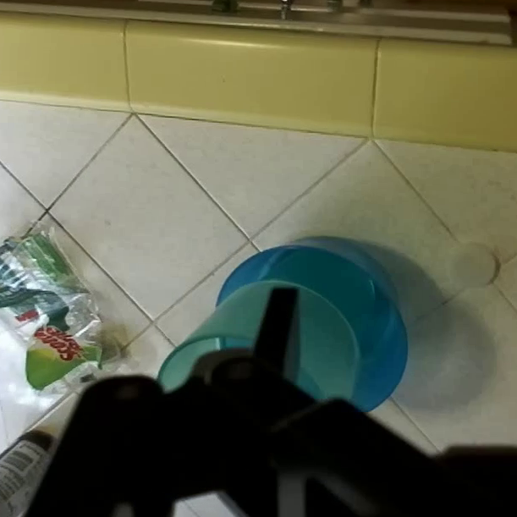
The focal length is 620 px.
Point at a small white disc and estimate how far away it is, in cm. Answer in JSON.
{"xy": [474, 265], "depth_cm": 37.7}
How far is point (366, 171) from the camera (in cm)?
37.3
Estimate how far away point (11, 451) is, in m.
0.513
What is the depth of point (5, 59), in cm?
39.6
